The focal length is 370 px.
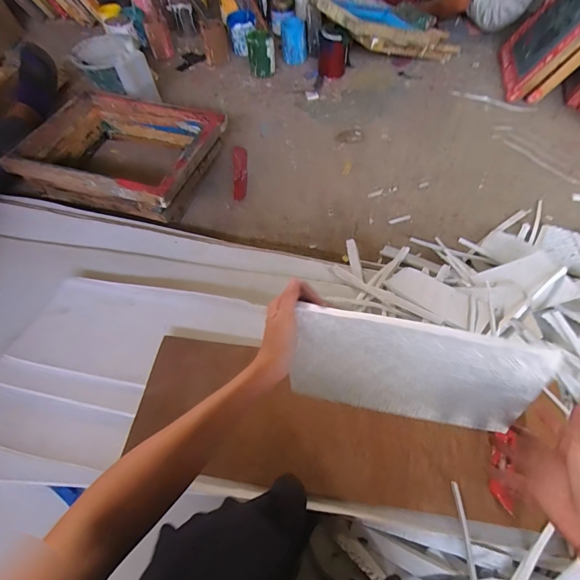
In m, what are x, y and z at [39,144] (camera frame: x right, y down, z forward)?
(-0.710, -0.414, 1.044)

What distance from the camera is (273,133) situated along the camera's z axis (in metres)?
1.257

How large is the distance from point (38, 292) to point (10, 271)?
79mm

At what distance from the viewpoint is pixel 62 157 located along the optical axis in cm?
112.9

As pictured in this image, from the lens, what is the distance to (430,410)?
0.458 m

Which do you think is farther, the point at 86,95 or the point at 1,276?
the point at 86,95

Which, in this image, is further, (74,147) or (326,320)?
(74,147)

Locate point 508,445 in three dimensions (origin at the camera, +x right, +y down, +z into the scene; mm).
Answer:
(325, 231, 546)

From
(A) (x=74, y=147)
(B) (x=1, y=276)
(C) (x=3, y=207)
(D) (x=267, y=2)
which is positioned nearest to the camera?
(B) (x=1, y=276)

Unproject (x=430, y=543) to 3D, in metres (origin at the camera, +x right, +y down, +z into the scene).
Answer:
(0.203, 0.369, 0.535)

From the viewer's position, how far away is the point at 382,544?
1.803ft

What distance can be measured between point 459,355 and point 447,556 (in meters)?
0.359

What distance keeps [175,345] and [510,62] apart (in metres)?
1.503

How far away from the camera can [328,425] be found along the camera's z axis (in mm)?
594

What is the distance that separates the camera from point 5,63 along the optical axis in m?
1.727

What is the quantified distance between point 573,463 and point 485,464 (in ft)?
0.812

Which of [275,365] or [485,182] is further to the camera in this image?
[485,182]

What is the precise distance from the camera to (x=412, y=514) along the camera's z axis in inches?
20.91

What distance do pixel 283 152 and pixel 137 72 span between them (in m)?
0.555

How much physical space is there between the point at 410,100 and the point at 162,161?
900 millimetres

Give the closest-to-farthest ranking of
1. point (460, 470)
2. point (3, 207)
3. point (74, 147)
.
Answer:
point (460, 470), point (3, 207), point (74, 147)

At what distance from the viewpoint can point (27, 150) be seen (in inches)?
40.10

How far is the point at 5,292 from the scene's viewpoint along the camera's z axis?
792 millimetres
